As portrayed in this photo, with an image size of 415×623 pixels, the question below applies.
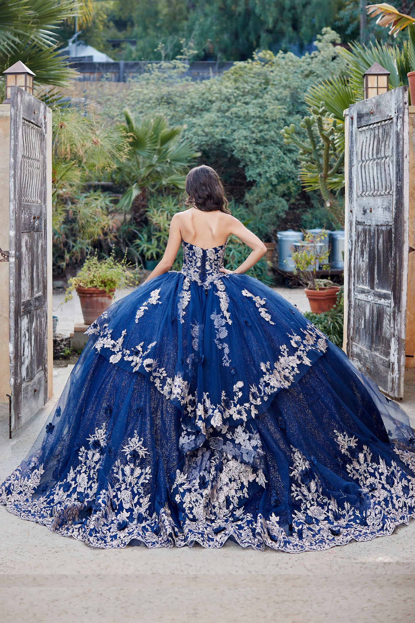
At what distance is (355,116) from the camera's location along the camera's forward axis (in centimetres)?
494

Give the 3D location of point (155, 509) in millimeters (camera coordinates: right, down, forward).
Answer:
(-227, 865, 2627)

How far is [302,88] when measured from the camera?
39.8ft

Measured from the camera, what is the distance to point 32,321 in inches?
168

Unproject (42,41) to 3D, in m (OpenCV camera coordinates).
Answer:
(-1.53, -2.49, 5.55)

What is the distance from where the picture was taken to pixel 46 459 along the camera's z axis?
303cm

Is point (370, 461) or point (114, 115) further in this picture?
point (114, 115)

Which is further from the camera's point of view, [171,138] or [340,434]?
[171,138]

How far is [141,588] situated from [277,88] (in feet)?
37.4

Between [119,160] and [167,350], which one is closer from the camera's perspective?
[167,350]

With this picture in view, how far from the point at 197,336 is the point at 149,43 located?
16715 millimetres

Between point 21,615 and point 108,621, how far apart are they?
0.32 meters

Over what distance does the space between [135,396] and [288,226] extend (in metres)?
10.1

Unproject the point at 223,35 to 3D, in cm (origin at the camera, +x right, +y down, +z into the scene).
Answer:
(46, -782, 1703)

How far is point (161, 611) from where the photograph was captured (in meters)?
2.16

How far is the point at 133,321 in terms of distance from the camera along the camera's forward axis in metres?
3.02

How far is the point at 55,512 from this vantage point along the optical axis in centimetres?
268

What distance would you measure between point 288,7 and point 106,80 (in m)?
5.53

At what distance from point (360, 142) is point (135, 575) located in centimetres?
386

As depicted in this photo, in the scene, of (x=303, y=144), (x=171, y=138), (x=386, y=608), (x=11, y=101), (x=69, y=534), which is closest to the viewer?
(x=386, y=608)

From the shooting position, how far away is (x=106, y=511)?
264cm

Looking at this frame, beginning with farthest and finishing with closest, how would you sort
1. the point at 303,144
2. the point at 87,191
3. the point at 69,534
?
the point at 87,191 → the point at 303,144 → the point at 69,534

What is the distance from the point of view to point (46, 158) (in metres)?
4.59
